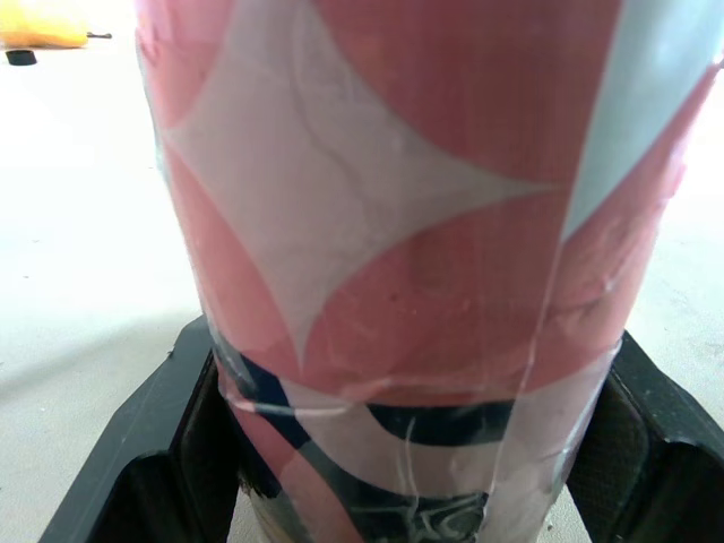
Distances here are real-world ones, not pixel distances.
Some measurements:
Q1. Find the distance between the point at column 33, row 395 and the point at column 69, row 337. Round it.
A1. About 0.02 metres.

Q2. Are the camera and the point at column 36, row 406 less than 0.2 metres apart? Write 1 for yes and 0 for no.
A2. 1

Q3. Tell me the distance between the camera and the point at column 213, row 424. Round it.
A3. About 0.07 metres.

